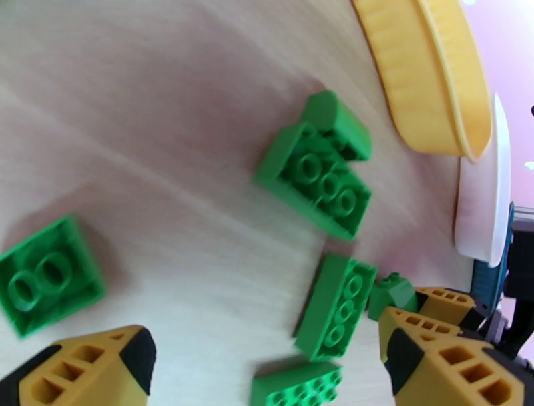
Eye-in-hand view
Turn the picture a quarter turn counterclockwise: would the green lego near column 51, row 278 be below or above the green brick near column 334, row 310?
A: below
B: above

A: below

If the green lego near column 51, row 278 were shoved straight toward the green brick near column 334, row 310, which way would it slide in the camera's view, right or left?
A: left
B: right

B: right

